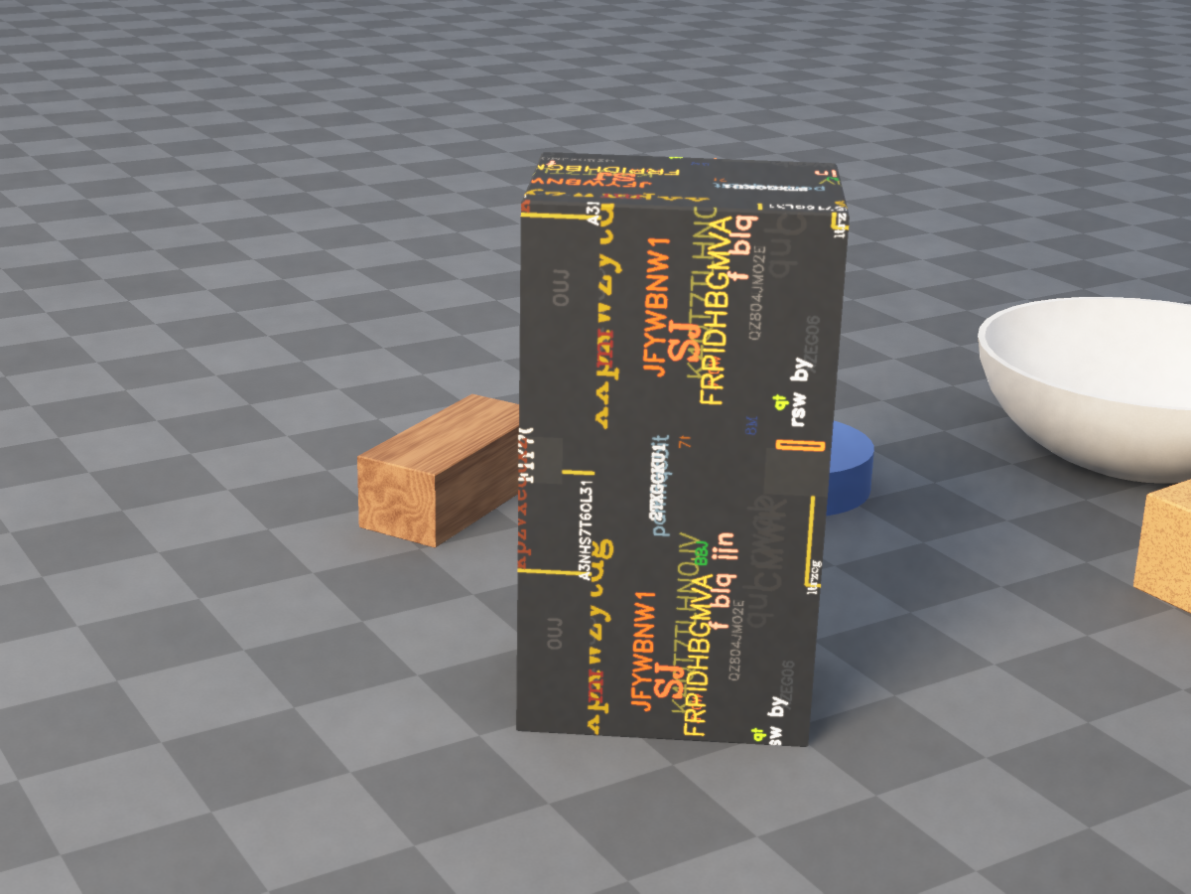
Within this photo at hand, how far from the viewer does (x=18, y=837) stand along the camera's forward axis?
52.1 cm

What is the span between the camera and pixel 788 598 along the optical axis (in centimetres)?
55.7

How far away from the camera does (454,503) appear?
71.0 centimetres

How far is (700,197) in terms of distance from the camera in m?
0.524

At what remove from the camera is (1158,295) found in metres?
1.038

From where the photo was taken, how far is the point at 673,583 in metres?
0.557

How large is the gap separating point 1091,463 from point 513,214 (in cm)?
50.3

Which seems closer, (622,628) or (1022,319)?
(622,628)

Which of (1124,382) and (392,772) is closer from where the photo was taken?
(392,772)

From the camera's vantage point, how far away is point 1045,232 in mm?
1158

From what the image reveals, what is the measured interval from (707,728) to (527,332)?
141 millimetres

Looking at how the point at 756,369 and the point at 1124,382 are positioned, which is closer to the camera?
the point at 756,369

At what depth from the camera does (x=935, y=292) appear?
1033mm

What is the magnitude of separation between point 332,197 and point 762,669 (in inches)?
27.91

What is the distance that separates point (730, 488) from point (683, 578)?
0.109 ft

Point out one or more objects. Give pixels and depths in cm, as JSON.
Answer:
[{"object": "block", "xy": [442, 472], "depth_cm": 69.7}]

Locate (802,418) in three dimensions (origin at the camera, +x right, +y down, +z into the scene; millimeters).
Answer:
(60, -8, 535)

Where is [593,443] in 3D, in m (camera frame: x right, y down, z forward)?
(-0.001, -0.001, 0.542)
